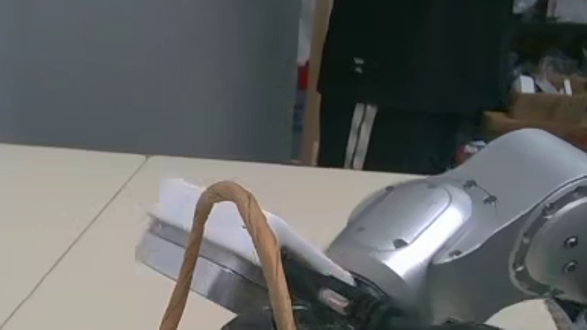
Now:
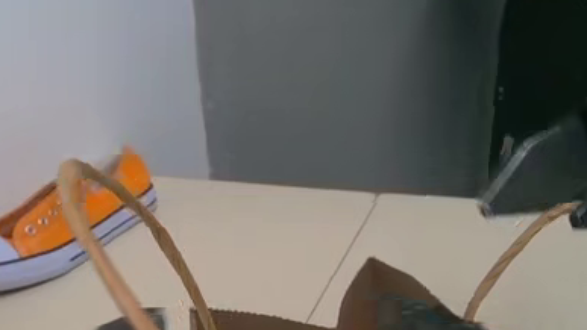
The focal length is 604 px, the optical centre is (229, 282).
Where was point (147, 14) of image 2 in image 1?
out of view
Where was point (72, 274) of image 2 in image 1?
out of view
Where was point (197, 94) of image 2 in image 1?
out of view
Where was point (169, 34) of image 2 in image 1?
out of view
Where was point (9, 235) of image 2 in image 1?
out of view
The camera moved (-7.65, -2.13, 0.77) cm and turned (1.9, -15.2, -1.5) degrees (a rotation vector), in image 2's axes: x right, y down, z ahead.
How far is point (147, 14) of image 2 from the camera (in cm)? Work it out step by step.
Match in image 1: out of view, so can't triangulate
Estimated depth ≈ 85.9 cm
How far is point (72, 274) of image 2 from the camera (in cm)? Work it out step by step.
Match in image 1: out of view, so can't triangulate
Estimated depth ≈ 58.9 cm
